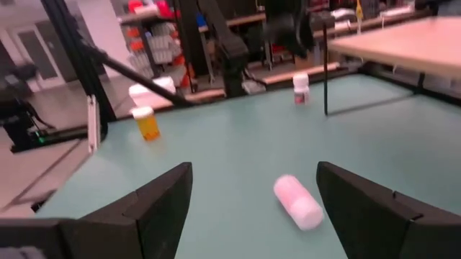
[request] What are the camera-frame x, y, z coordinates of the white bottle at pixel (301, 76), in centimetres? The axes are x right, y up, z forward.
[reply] [15.7, 12.2, 52.2]
